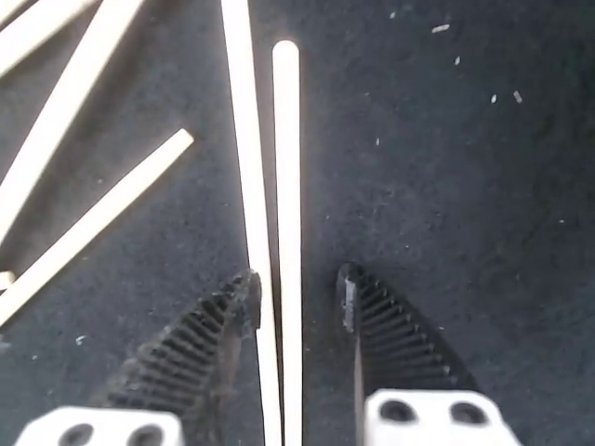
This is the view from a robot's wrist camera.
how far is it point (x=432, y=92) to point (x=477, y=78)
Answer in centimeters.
My estimate is 1.2 centimeters.
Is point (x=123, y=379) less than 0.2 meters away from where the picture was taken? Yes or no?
Yes
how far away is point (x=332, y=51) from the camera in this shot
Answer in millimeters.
I'd estimate 105 millimeters.
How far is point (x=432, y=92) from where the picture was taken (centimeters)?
11.0 centimeters.
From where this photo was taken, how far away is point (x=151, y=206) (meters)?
It's roughly 0.120 meters from the lens.
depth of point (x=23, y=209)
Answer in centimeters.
Point (x=23, y=209) sits about 11.9 centimeters away.
